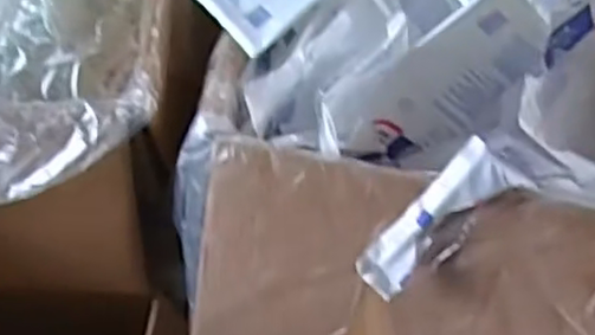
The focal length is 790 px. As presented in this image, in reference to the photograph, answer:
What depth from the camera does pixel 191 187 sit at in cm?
63.8

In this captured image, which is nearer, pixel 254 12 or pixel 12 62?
pixel 254 12

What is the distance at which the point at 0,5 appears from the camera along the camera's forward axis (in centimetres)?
77.7

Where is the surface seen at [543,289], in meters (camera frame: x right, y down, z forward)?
(0.176, 0.087, 0.586)

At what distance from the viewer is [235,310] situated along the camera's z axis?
646mm

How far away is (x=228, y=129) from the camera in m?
0.629

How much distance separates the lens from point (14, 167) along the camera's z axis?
2.152 feet

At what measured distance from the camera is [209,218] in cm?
62.9

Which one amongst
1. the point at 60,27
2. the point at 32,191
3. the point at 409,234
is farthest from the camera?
the point at 60,27

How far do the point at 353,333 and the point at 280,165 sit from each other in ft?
0.477

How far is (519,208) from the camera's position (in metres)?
0.578

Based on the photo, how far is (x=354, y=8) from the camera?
2.181ft

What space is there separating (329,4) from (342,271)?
8.88 inches

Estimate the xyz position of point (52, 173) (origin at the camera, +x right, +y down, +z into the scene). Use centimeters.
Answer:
(-20.3, 0.5, 64.3)

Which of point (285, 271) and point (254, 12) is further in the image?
point (254, 12)

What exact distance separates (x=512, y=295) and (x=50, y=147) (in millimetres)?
385

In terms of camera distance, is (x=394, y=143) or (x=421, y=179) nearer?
(x=421, y=179)

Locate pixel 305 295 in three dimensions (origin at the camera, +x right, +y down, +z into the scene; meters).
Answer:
(0.006, 0.100, 0.627)

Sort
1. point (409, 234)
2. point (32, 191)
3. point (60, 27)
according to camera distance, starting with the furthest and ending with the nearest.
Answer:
point (60, 27) → point (32, 191) → point (409, 234)

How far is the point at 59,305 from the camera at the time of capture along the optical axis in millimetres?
983

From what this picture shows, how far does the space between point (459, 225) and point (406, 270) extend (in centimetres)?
5.0

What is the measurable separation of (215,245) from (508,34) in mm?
281

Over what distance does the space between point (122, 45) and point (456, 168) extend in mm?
409
